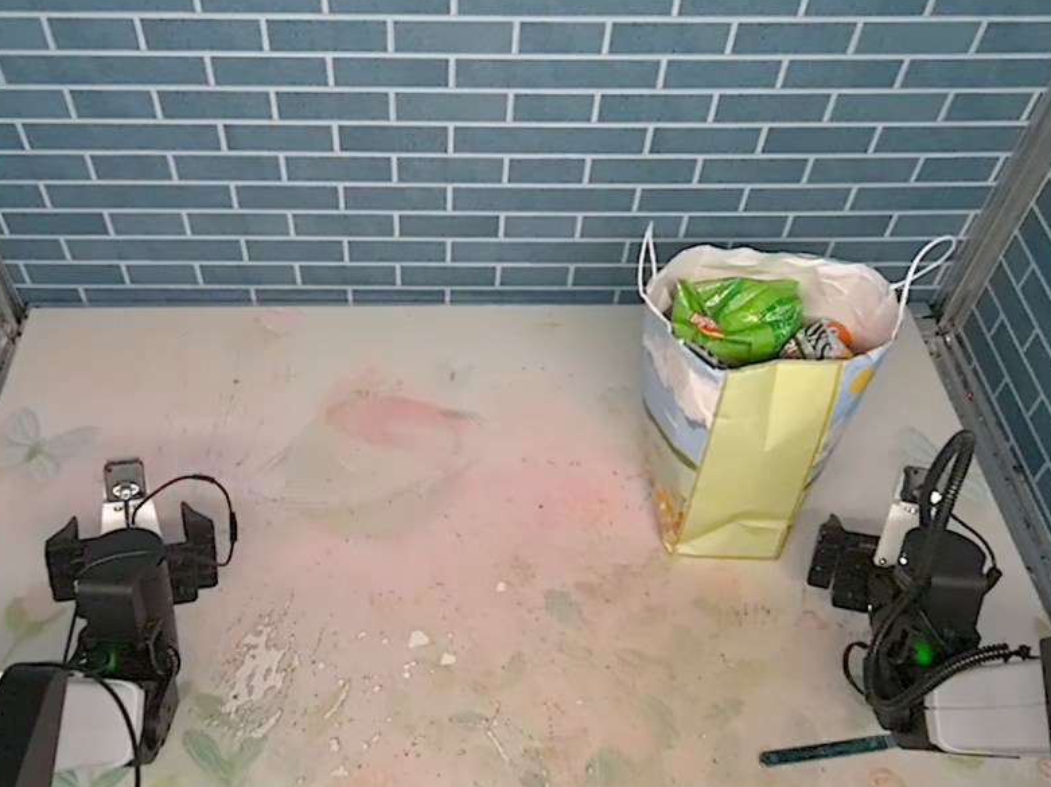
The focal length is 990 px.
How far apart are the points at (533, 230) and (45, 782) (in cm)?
85.6
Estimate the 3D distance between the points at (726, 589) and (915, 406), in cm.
37.2
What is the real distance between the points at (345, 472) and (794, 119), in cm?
62.4
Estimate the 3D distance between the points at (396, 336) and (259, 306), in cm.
19.1
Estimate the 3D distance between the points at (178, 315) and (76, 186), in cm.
20.6
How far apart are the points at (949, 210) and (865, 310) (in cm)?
33.8
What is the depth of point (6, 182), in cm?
114.5
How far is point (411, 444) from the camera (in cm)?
112.0
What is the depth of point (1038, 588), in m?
1.019
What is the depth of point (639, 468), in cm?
108.6
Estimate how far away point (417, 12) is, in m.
0.988
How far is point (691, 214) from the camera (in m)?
1.186
